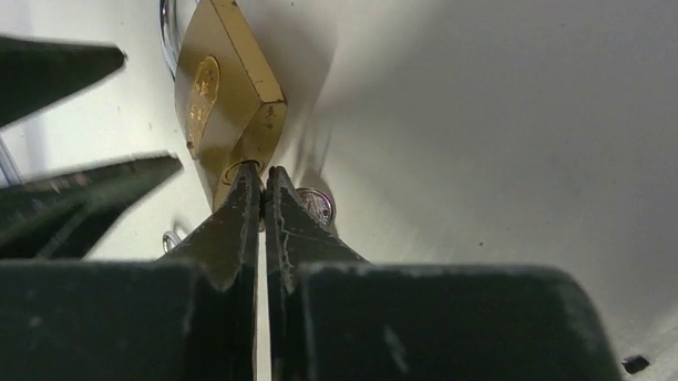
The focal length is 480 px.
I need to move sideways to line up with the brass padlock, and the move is 10 millimetres left.
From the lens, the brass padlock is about 147 millimetres away.
